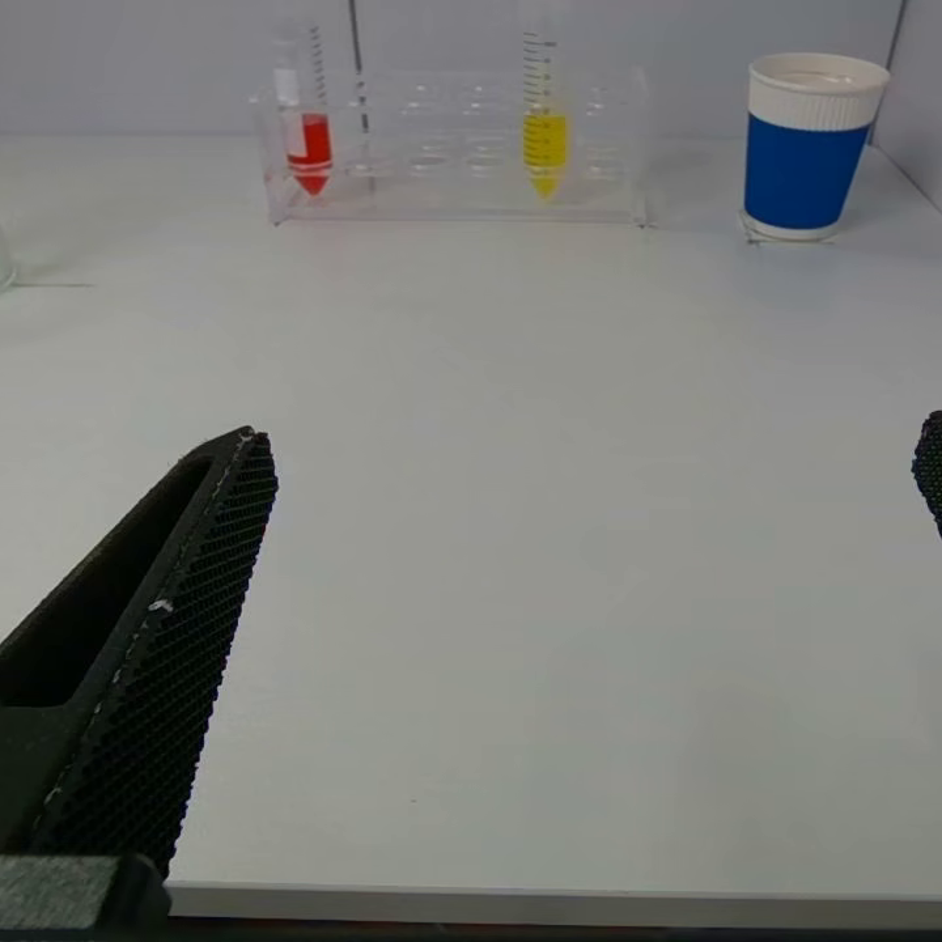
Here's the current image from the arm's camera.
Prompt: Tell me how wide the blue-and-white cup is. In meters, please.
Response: Roughly 0.063 m

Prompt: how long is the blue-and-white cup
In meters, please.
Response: Roughly 0.110 m

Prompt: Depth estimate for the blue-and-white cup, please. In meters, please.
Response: Roughly 0.455 m

